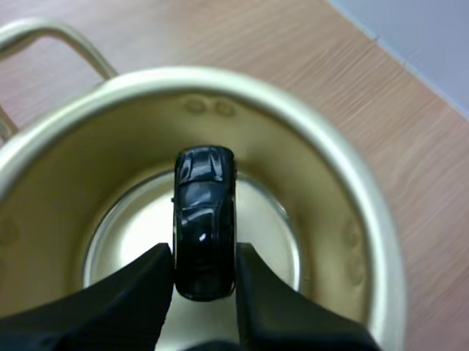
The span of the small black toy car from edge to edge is 2 centimeters.
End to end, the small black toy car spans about 6 centimeters.
